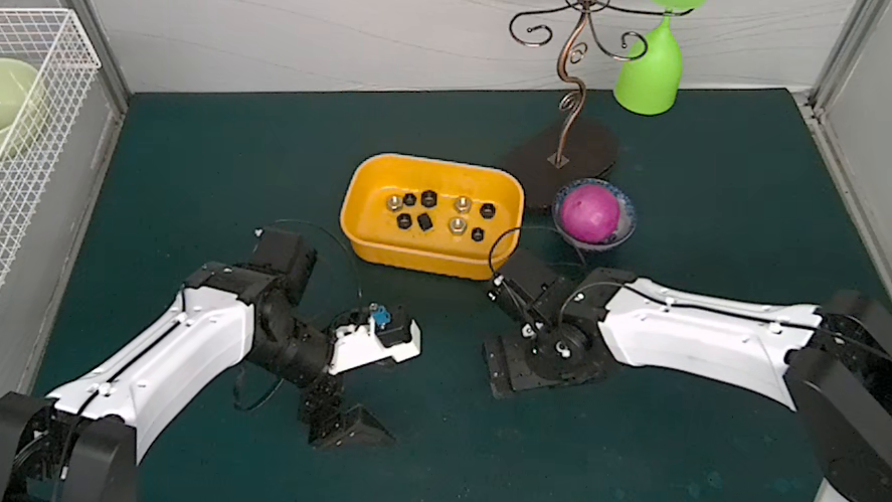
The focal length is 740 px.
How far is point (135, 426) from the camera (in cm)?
46.6
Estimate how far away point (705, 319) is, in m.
0.583
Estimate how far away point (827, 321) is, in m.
0.515
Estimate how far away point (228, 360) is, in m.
0.602
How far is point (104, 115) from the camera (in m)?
1.234
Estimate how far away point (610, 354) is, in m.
0.648
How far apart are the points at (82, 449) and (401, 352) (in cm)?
33.6
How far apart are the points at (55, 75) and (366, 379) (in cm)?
43.3
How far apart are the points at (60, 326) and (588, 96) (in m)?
0.777
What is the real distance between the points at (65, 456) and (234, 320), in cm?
15.7
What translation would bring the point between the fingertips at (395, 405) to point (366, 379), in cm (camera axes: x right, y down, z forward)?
-2.3, -5.2, -8.1
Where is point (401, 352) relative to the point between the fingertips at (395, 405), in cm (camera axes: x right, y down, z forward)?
1.1, -7.8, -7.7
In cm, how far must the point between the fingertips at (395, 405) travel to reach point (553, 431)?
21.0
